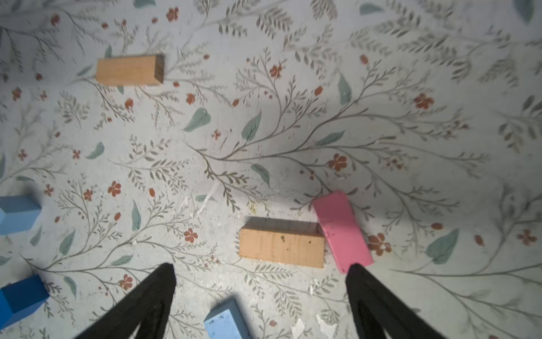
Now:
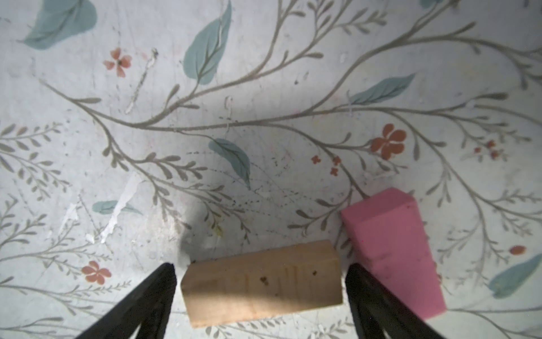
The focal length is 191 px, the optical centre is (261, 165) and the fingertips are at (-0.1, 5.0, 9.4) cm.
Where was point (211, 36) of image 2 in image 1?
[253, 122]
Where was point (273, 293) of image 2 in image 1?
[286, 248]
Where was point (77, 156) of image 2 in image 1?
[193, 173]
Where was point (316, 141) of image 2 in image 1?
[301, 163]
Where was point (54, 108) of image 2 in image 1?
[188, 153]
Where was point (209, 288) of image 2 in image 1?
[253, 235]
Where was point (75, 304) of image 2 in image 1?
[176, 255]
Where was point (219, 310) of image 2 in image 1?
[255, 250]
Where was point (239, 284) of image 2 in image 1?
[269, 237]
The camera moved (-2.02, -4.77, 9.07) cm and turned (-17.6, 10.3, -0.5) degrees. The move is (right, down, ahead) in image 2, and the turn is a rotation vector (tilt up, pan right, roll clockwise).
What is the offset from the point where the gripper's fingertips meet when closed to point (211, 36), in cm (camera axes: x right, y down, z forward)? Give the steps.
Match in image 1: (253, 122)
Lens distortion: small
Without the rotation = (253, 122) rotated by (17.6, -10.3, 0.5) degrees = (215, 51)
Parallax in y = 51 - 36 = 15 px
Pixels from centre = 51 - 165 = -114 px
Depth = (focal length × move down - pixels from centre × move ahead) / parallax = (191 × (-4.77) - (-114) × 9.07) / 15 = (-911.07 - (-1033.98)) / 15 = 122.91 / 15 = 8.2 cm
Right of the camera ≈ -2.2 cm
Down from the camera ≈ -5.2 cm
Offset = (right, down, depth) - fingertips = (-2.2, -5.2, 8.2) - (-0.1, 5.0, 9.4) = (-2.1, -10.2, -1.2) cm
Between the fingers? no
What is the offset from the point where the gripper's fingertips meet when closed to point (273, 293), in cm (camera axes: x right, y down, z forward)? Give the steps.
Match in image 1: (286, 248)
Lens distortion: small
Without the rotation = (286, 248) rotated by (17.6, -10.3, 0.5) degrees = (250, 184)
Parallax in y = 184 - 293 = -109 px
Pixels from centre = 184 - 165 = 19 px
Depth = (focal length × move down - pixels from centre × move ahead) / parallax = (191 × (-4.77) - 19 × 9.07) / (-109) = (-911.07 - 172.33) / (-109) = -1083.4 / (-109) = 9.9 cm
Right of the camera ≈ 0.7 cm
Down from the camera ≈ 6.2 cm
Offset = (right, down, depth) - fingertips = (0.7, 6.2, 9.9) - (-0.1, 5.0, 9.4) = (0.8, 1.2, 0.5) cm
Between the fingers? maybe
